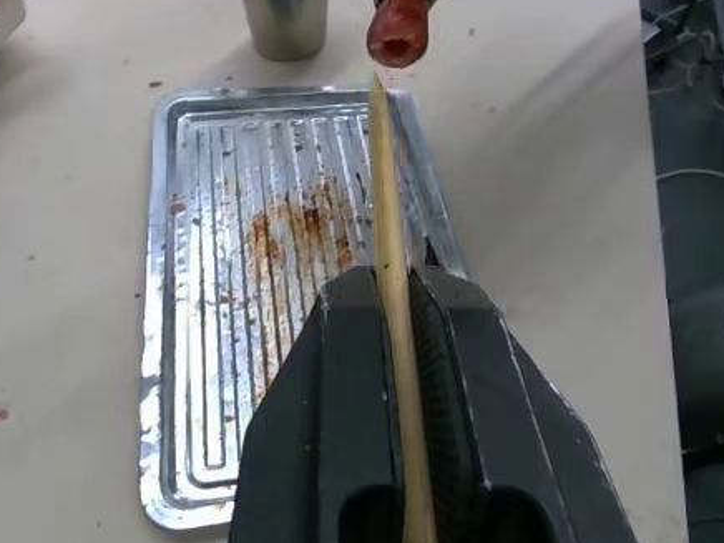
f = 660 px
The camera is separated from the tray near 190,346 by 26.2 centimeters.
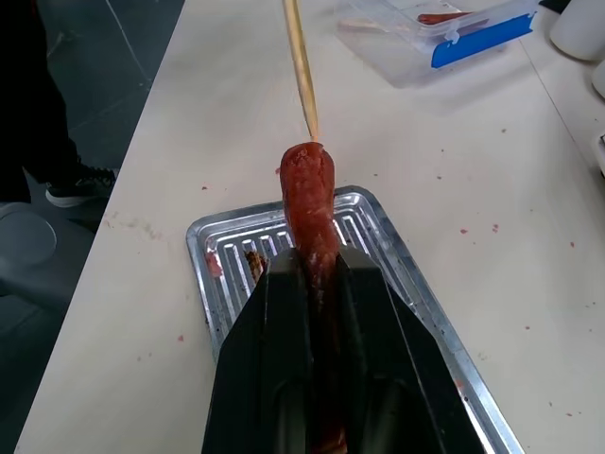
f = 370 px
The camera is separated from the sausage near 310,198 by 9.3 centimeters.
